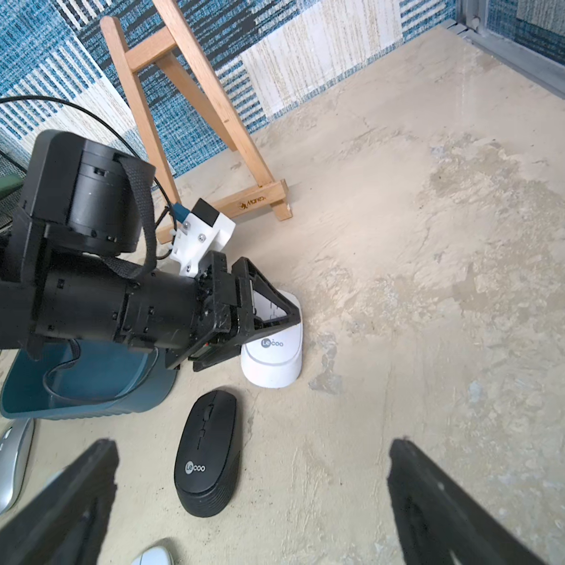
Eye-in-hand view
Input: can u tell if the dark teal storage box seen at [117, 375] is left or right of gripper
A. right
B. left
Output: B
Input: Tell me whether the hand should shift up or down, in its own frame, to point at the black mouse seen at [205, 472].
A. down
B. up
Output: A
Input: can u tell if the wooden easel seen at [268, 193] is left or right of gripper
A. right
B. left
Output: A
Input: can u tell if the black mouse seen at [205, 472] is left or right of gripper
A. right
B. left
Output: B
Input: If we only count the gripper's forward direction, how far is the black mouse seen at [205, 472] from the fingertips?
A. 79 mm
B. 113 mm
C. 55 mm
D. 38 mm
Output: B
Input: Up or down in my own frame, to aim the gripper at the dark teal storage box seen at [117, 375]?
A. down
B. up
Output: A
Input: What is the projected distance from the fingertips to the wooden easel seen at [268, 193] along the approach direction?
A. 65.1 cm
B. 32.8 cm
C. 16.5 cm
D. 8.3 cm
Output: B
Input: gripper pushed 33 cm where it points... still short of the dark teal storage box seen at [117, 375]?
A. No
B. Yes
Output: A
